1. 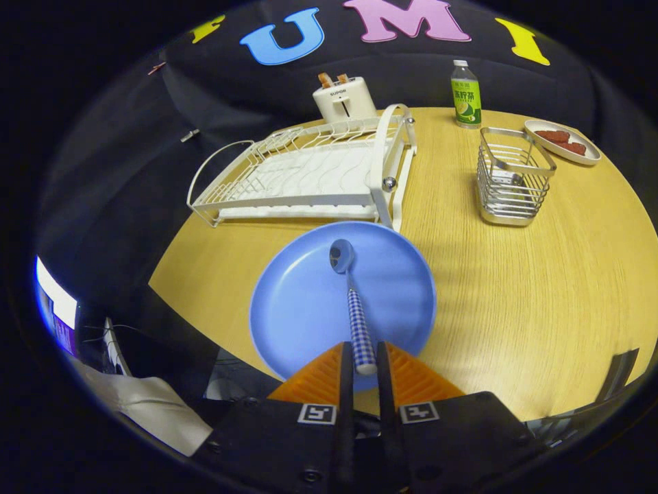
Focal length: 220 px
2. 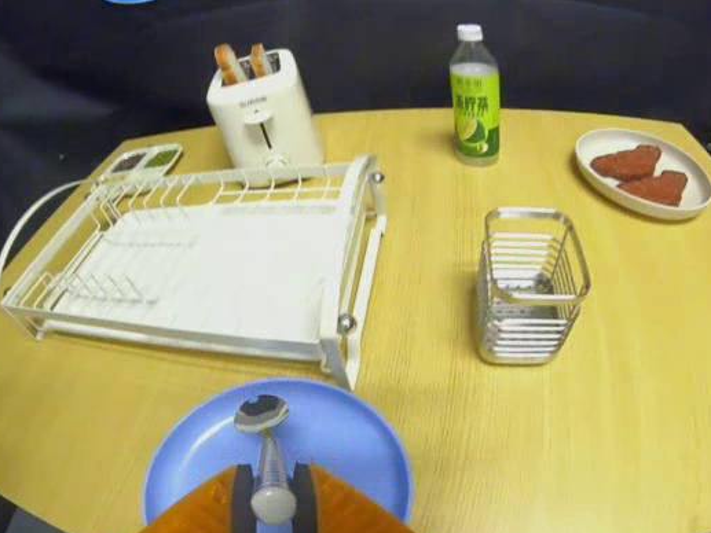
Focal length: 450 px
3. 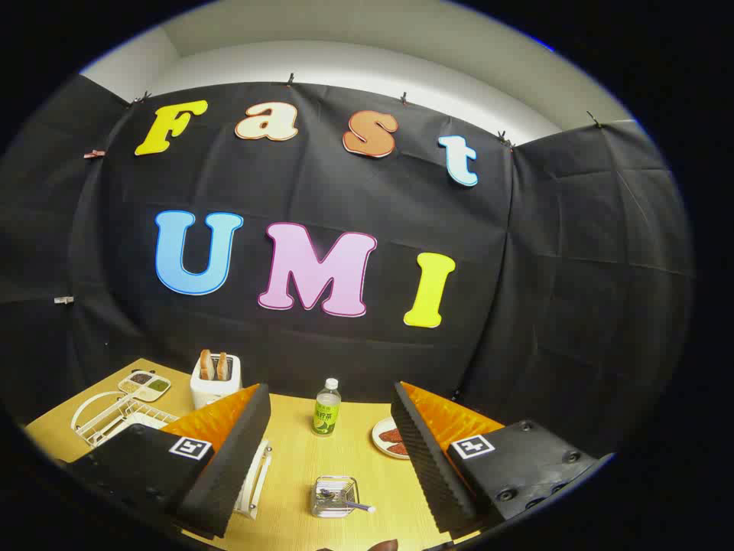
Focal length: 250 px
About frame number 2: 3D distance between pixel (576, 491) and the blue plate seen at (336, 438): 180 mm
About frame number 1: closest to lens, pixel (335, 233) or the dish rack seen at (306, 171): pixel (335, 233)
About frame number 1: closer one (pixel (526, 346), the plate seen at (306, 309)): pixel (526, 346)
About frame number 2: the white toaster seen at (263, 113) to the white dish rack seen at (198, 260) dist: 212 mm
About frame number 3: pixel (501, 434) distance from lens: 65 mm
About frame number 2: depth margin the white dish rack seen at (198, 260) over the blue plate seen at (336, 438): 184 mm
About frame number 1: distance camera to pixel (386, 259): 214 mm
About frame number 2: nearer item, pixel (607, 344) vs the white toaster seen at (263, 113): pixel (607, 344)
